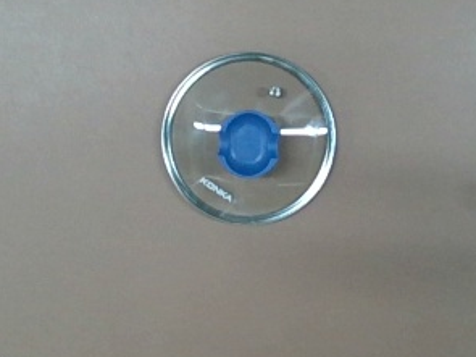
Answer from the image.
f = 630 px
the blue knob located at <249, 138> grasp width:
53 mm
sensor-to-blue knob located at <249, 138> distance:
572 mm
